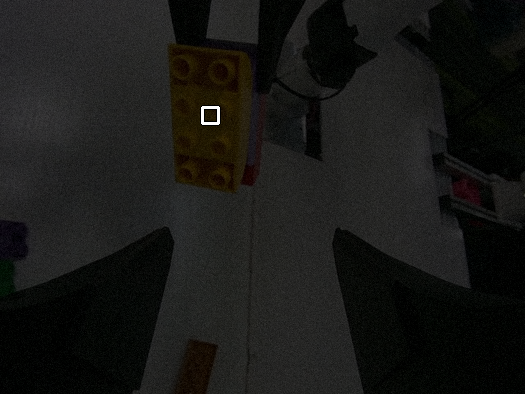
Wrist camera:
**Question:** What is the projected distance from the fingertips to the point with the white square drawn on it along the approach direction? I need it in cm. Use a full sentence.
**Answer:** In the gripper's forward direction, the gap from the tips to the point with the white square drawn on it measures 2.7 cm.

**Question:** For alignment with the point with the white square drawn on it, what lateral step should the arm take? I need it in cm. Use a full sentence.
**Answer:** With respect to the gripper tips, the lateral displacement of the point with the white square drawn on it is 1.5 cm to the left.

